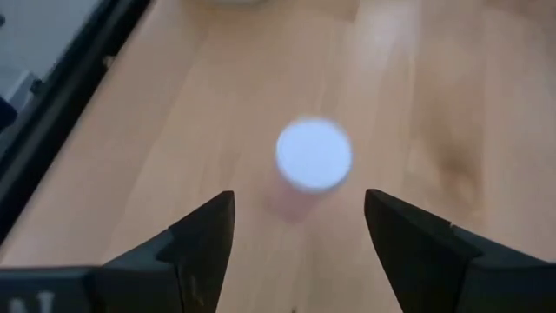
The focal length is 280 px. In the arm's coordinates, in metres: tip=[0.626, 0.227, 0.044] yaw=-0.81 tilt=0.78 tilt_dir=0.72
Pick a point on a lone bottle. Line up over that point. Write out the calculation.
Lone bottle: at (313, 161)
Spot straight below the gripper: (304, 204)
Error right in the picture: about -0.002 m
Error up in the picture: about 0.006 m
Picture right, in the arm's axes = (cos(yaw), sin(yaw)) = (cos(-0.81), sin(-0.81)) = (0.689, -0.724)
Picture up, in the arm's axes = (-sin(yaw), cos(yaw)) = (0.724, 0.689)
Move = error right * picture right + error up * picture up = -0.002 * (0.689, -0.724) + 0.006 * (0.724, 0.689) = (0.003, 0.006) m
New position = tip + move = (0.626, 0.227) + (0.003, 0.006) = (0.629, 0.233) m
Length of the move = sqrt(0.003^2 + 0.006^2) = 0.007 m
Lined up to begin with (within 0.02 m)? 0.007 < 0.02, so yes
